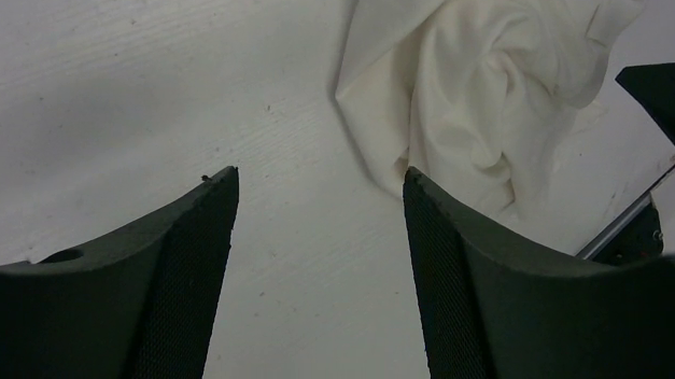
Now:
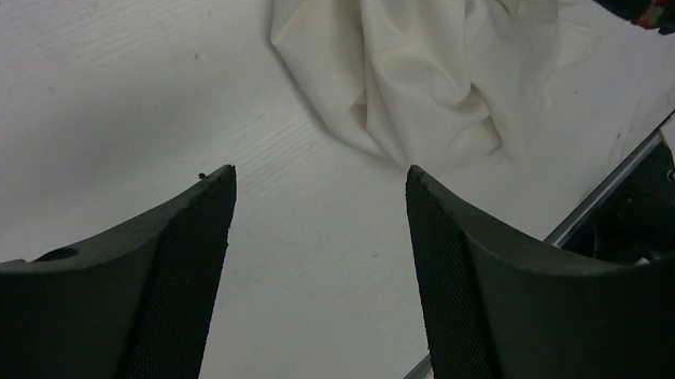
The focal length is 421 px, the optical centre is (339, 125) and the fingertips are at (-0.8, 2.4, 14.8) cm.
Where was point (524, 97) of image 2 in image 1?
[542, 164]
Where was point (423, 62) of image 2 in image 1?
[465, 130]
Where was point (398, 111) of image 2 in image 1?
[438, 170]
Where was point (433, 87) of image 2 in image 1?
[471, 153]
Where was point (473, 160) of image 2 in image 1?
[488, 213]
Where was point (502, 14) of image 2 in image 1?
[535, 92]
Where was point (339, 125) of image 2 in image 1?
[383, 177]
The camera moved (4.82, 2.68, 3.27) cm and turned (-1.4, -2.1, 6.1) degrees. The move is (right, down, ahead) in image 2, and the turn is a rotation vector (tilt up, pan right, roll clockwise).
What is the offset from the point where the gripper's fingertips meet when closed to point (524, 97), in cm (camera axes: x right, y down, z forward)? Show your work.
In image 1: (542, 164)
Lens distortion: small
Without the rotation = (542, 164) rotated by (1.4, 2.1, -6.1) degrees = (564, 131)
Disparity in x = 564 - 524 = 40 px
Pixels from centre = 564 - 339 = 225 px
Depth = (focal length * move right - pixels from centre * move ahead) / disparity = (421 * 4.82 - 225 * 3.27) / 40 = (2029.22 - 735.75) / 40 = 1293.47 / 40 = 32.3 cm
Right of the camera ≈ 14.3 cm
Down from the camera ≈ -2.1 cm
From the fingertips = (right, down, depth) - fingertips = (14.3, -2.1, 32.3) - (-0.8, 2.4, 14.8) = (15.1, -4.5, 17.5) cm
Between the fingers? no
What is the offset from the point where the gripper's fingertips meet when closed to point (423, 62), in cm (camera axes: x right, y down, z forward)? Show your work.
In image 1: (465, 130)
Lens distortion: small
Without the rotation = (465, 130) rotated by (1.4, 2.1, -6.1) degrees = (481, 105)
Disparity in x = 481 - 423 = 58 px
Pixels from centre = 481 - 339 = 142 px
Depth = (focal length * move right - pixels from centre * move ahead) / disparity = (421 * 4.82 - 142 * 3.27) / 58 = (2029.22 - 464.34) / 58 = 1564.88 / 58 = 27.0 cm
Right of the camera = (x - centre x) * depth / focal length = (423 - 339) * 27.0 / 421 = 5.4 cm
Down from the camera = (y - centre y) * depth / focal length = (62 - 125) * 27.0 / 421 = -4.0 cm
From the fingertips = (right, down, depth) - fingertips = (5.4, -4.0, 27.0) - (-0.8, 2.4, 14.8) = (6.2, -6.4, 12.2) cm
Between the fingers? no
